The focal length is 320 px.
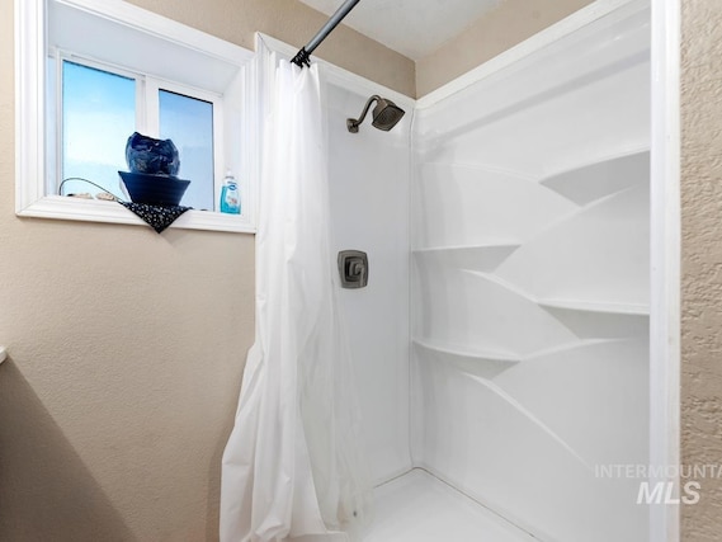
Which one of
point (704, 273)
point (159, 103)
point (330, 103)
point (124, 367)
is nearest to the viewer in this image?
point (704, 273)

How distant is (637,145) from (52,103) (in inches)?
73.6

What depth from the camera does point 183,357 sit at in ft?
3.36

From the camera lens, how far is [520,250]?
4.32 ft

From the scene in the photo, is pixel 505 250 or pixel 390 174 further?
pixel 390 174

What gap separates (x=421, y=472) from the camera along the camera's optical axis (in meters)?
1.63

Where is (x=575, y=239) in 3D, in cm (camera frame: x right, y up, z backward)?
(75, 11, -118)

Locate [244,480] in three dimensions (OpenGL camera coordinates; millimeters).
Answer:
(-372, -662, -1008)

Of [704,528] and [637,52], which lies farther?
[637,52]

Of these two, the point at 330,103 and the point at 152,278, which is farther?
the point at 330,103

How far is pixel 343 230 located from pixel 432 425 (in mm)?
1057

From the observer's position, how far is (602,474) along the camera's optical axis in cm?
111

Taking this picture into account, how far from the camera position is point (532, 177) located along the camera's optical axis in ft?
4.23

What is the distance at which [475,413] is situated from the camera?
146 centimetres

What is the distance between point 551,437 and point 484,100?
4.49ft

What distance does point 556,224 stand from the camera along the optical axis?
1.22 metres

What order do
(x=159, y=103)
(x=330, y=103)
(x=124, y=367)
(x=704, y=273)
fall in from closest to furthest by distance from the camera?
(x=704, y=273), (x=124, y=367), (x=159, y=103), (x=330, y=103)

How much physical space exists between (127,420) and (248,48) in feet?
4.28

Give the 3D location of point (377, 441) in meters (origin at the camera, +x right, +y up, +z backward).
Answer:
(0.07, -0.81, -1.55)

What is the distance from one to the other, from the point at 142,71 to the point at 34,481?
1334 mm

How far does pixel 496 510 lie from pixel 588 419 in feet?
1.84

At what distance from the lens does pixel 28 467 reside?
798 mm

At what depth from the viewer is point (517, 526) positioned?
129 cm
